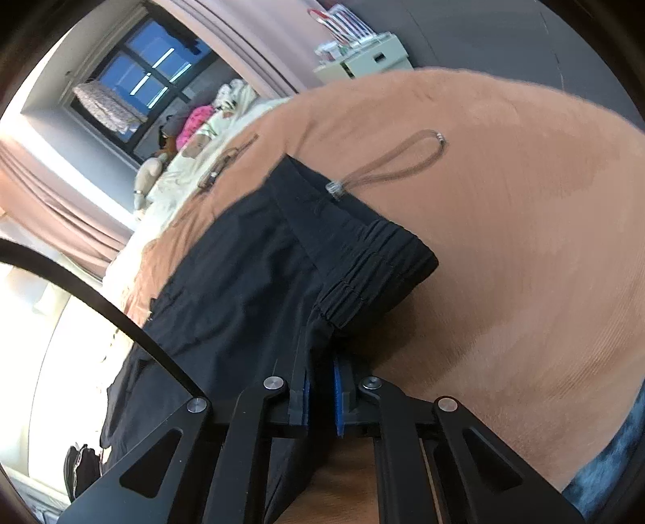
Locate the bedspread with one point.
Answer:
(525,241)

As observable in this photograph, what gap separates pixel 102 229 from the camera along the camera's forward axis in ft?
3.959

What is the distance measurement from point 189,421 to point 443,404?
0.074 meters

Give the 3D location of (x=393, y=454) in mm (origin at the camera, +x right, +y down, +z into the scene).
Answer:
(17, 44, 44)

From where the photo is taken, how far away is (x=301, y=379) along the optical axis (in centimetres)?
7.6

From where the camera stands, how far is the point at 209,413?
0.059m

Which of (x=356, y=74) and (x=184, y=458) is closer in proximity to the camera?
(x=184, y=458)

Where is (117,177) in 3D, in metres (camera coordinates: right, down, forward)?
(-1.565, -0.667, 1.384)

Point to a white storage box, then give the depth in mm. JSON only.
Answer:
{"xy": [363, 59], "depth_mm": 944}

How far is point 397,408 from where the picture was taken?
61 mm

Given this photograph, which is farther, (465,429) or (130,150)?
(130,150)

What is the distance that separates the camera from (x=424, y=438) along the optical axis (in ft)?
0.188

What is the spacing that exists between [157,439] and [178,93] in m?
2.557

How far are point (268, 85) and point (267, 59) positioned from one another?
176 mm

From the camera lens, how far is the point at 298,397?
0.068 meters

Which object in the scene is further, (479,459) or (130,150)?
(130,150)

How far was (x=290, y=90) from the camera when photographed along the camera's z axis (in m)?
1.226

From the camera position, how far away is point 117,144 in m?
1.609

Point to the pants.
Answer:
(250, 273)

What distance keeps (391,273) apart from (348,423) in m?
0.056
